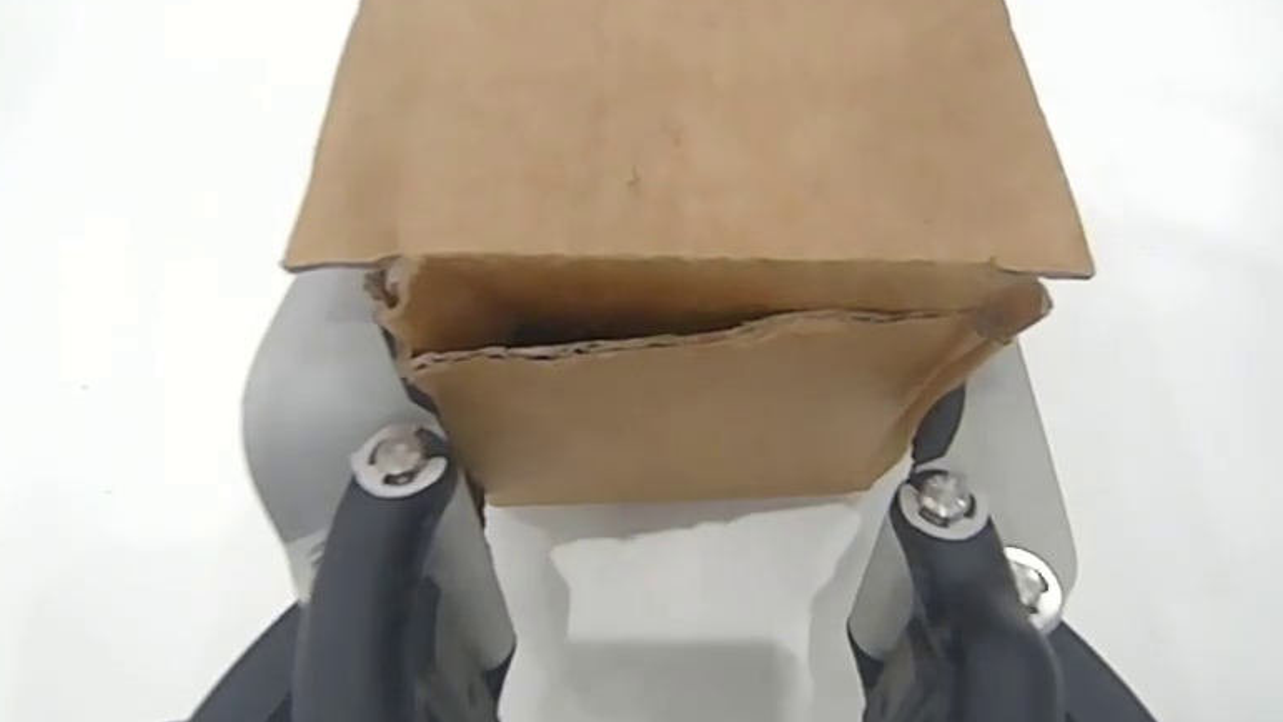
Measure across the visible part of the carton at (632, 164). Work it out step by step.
True size ≈ 8.3 cm
Edge pixels: (313, 164), (1062, 164)
Size in the image = 1062 - 313 = 749 px
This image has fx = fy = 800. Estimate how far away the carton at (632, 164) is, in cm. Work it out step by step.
Depth = focal length * true size / size in the image = 800 * 8.3 / 749 = 8.9 cm
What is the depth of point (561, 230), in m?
0.083
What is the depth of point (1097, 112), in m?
0.196
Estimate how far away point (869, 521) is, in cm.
15.9
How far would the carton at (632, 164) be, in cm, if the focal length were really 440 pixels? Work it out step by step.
Depth = focal length * true size / size in the image = 440 * 8.3 / 749 = 4.9 cm
